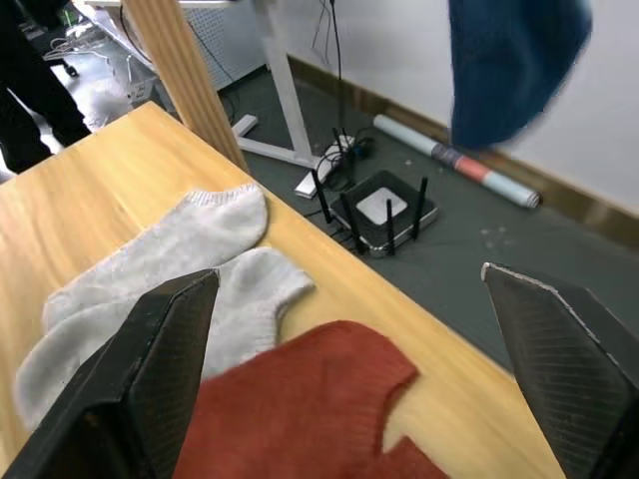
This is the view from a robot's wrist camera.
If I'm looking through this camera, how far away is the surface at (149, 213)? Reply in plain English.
The surface at (149, 213) lies at roughly 35.0 centimetres from the camera.
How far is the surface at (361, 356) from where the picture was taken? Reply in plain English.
From where the picture was taken, the surface at (361, 356) is about 21.7 centimetres away.
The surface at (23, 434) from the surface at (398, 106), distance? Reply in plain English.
Measured in 3D, the distance from the surface at (23, 434) to the surface at (398, 106) is 123.3 centimetres.
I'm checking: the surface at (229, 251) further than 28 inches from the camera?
Nope
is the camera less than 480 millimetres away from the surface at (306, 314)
Yep
